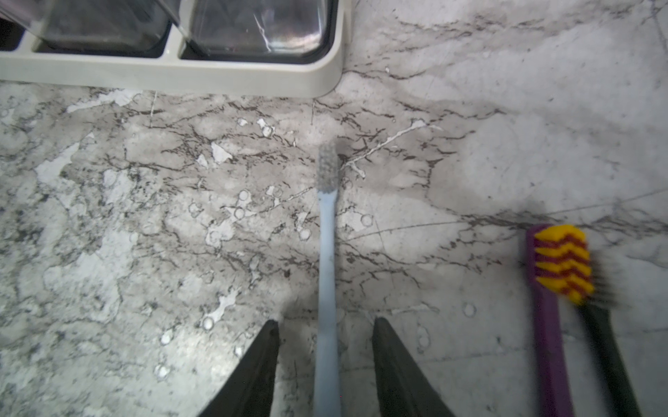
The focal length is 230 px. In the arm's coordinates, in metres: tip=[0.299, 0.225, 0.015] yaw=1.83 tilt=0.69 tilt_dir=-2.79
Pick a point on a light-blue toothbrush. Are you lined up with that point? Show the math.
Light-blue toothbrush: pixel (328, 388)
Spot straight below the gripper: (326, 335)
Error right in the picture ≈ 0.000 m
Error up in the picture ≈ -0.018 m
Picture right, in the arm's axes = (cos(yaw), sin(yaw)) = (cos(1.83), sin(1.83)) = (-0.256, 0.967)
Picture up, in the arm's axes = (-sin(yaw), cos(yaw)) = (-0.967, -0.256)
Move = error right · picture right + error up · picture up = 0.000 · (-0.256, 0.967) + (-0.018) · (-0.967, -0.256) = (0.017, 0.005) m
Target = tip + move = (0.299, 0.225) + (0.017, 0.005) = (0.316, 0.230) m
Length of the move = √(0.017² + 0.005²) = 0.018 m
Lined up (within 0.02 m)? 0.018 < 0.02, so yes
